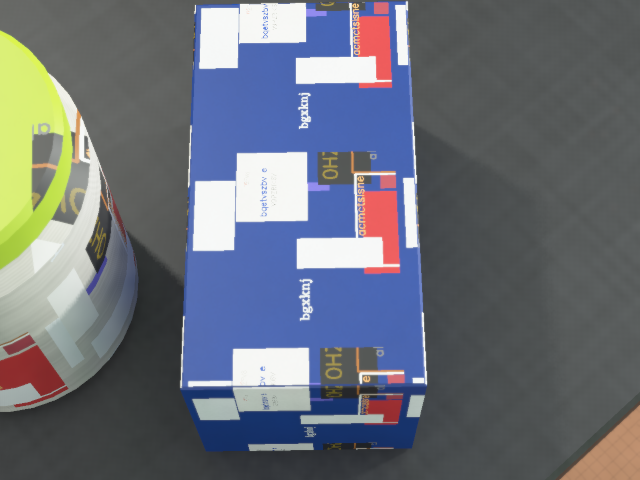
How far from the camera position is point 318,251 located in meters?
0.337

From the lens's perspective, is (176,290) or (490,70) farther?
(490,70)

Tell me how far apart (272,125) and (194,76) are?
1.18 inches

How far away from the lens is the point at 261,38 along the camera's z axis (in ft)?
1.204

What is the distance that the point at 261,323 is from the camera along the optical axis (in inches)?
12.92

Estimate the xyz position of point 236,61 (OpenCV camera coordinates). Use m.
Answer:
(-0.026, -0.055, 0.364)

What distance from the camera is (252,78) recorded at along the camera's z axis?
361 mm

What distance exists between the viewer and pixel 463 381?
395 millimetres

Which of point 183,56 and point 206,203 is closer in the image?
point 206,203

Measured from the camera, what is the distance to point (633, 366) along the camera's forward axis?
0.396m

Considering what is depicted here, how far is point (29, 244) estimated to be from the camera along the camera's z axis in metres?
0.307

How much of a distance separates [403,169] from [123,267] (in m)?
0.097

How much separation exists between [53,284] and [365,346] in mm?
88

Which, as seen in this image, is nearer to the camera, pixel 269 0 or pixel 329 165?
pixel 329 165

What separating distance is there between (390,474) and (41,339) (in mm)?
121

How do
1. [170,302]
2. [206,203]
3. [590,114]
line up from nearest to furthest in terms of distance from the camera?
[206,203] → [170,302] → [590,114]

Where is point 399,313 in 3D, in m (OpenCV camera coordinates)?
(0.022, 0.021, 0.329)

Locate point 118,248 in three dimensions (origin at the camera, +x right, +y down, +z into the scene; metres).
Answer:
(-0.063, 0.003, 0.367)

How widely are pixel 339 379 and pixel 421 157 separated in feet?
0.433

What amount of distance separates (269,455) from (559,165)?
14.9 cm

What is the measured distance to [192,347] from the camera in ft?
1.068

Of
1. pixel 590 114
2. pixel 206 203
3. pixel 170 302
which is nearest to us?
pixel 206 203

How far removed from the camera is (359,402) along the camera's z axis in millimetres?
335
